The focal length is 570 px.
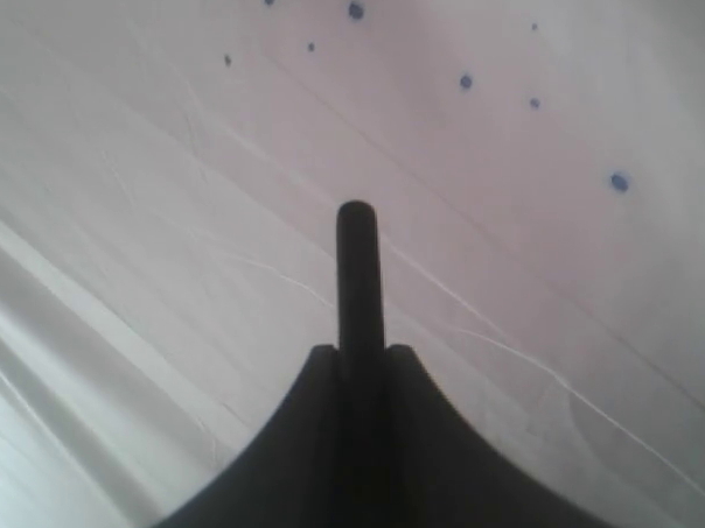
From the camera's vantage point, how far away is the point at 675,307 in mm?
335

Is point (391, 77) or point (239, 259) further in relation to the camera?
point (239, 259)

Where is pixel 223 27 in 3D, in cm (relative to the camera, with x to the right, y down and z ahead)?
(-9.1, -16.8, 40.1)

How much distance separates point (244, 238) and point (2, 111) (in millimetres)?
320

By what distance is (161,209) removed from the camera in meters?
0.535

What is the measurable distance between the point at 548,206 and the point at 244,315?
310 mm

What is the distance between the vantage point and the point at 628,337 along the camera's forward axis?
1.176 feet

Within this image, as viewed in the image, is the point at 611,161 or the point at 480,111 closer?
the point at 611,161

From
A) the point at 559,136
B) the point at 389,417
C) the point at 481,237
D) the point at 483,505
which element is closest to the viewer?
the point at 483,505

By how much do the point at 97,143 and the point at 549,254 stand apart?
16.46 inches

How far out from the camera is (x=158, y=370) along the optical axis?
2.239ft

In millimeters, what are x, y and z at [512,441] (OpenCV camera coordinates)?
(122, 135, 448)

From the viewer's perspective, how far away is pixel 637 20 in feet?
0.903

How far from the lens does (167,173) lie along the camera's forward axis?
0.507 meters

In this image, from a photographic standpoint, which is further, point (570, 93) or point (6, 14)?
point (6, 14)

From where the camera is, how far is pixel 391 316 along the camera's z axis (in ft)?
1.485

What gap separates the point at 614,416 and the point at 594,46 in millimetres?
240

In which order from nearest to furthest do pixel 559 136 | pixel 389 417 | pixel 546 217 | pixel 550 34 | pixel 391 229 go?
pixel 389 417
pixel 550 34
pixel 559 136
pixel 546 217
pixel 391 229

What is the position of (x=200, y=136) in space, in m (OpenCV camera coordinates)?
(-0.124, -0.104, 0.464)

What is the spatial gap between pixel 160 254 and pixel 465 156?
34.2 cm

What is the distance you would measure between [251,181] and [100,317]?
0.346 meters

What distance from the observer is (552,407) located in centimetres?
41.4

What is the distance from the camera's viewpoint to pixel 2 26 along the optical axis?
0.530m
